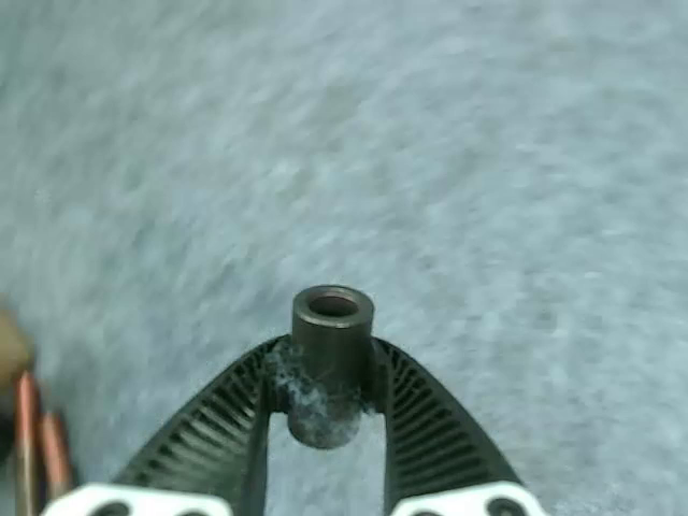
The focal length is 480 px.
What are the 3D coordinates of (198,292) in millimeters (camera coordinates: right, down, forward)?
(-60, 13, 184)

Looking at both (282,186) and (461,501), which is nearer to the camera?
(461,501)

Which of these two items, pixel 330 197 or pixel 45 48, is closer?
pixel 330 197

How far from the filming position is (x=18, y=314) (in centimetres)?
20.4

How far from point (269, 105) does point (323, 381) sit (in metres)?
0.111

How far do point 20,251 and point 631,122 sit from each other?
236 millimetres

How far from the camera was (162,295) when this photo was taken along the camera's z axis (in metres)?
0.187

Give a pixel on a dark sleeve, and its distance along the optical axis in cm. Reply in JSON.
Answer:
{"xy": [331, 344], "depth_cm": 10.6}

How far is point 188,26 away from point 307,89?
5.6cm

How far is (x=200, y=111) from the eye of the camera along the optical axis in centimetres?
18.4

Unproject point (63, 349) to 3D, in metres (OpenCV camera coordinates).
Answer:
(-0.119, 0.037, 0.198)

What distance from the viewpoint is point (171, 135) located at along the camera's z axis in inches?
7.35

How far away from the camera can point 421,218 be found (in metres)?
0.165

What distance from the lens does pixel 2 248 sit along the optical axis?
0.206 meters

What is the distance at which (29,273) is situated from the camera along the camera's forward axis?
0.203 meters

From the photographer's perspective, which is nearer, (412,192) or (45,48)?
(412,192)

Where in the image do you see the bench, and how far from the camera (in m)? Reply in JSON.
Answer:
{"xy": [484, 161], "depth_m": 0.160}

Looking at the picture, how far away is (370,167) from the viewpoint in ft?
0.554
